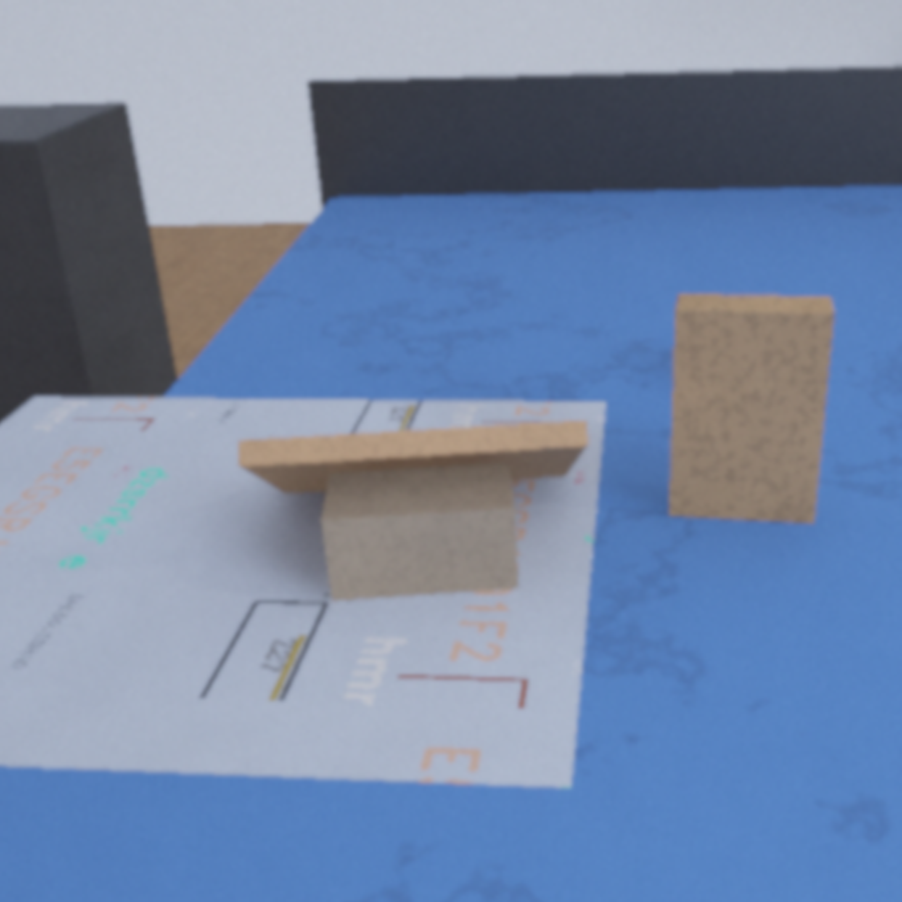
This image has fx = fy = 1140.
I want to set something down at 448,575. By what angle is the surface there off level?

90 degrees

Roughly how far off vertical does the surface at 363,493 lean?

90 degrees

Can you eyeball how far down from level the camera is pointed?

25 degrees

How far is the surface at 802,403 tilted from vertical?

0 degrees

